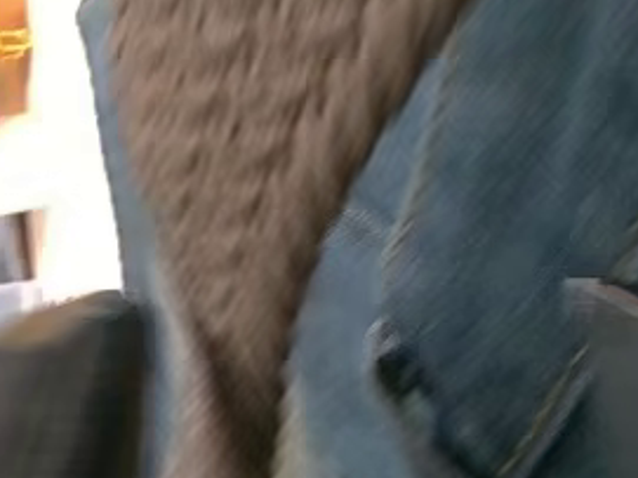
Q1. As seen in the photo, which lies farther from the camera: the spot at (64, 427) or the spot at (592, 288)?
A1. spot at (592, 288)

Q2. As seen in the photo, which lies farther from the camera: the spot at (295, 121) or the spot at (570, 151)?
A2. spot at (570, 151)

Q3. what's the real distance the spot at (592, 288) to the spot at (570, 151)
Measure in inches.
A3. 1.0

